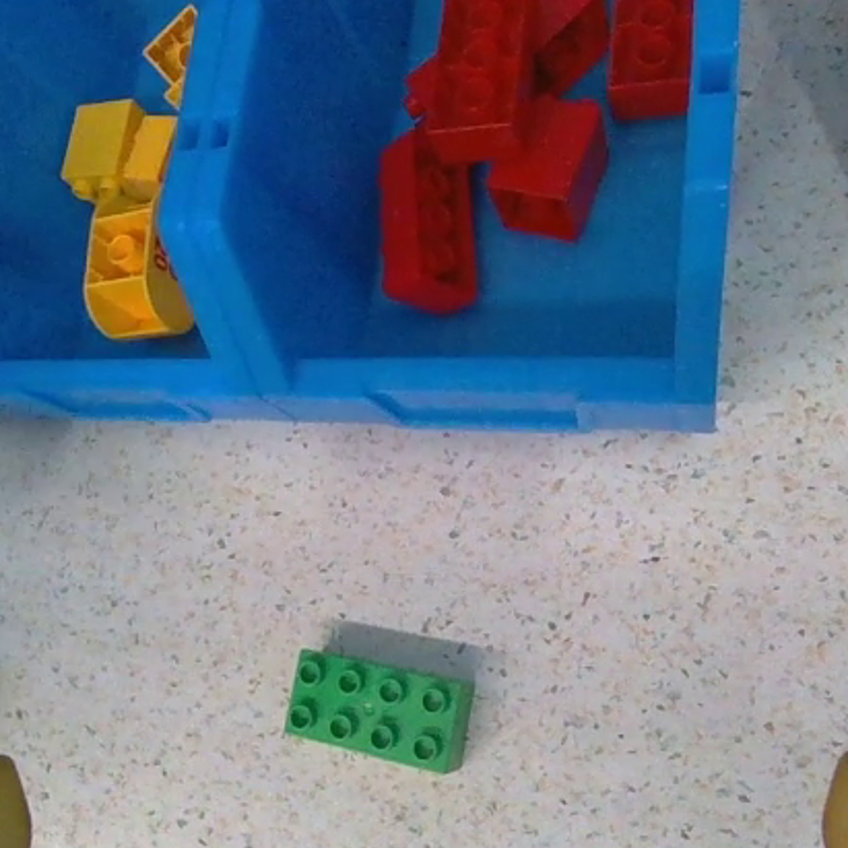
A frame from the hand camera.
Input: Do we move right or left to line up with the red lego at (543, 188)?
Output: right
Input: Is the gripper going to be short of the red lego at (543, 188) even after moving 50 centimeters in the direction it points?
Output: No
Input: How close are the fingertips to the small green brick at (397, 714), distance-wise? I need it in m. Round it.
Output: 0.20
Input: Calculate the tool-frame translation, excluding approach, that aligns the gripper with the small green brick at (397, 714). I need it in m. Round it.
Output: 0.01 left / 0.12 down
